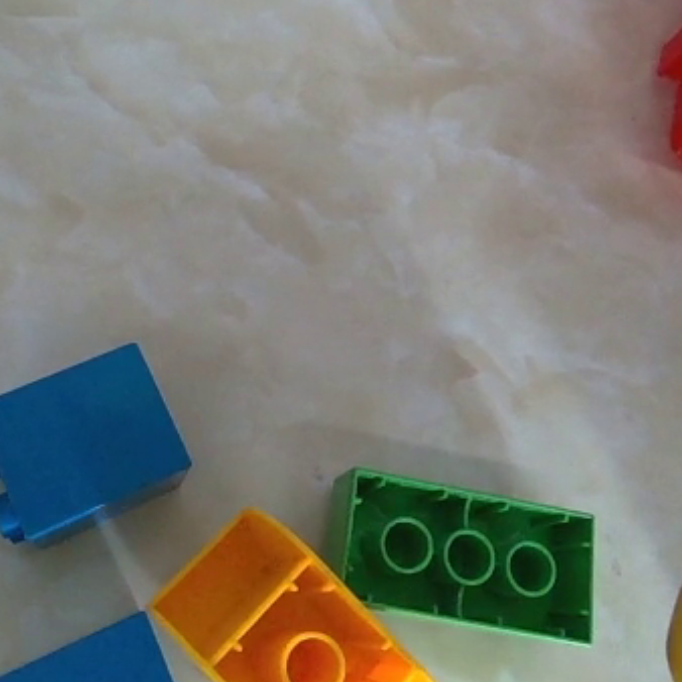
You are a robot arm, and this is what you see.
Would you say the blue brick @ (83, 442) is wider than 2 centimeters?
Yes.
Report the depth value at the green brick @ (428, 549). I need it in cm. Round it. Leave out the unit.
19
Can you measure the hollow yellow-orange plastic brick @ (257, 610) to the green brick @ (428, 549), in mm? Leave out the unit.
52
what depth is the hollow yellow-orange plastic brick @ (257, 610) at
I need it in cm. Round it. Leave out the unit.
16
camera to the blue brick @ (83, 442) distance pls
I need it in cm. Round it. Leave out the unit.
17
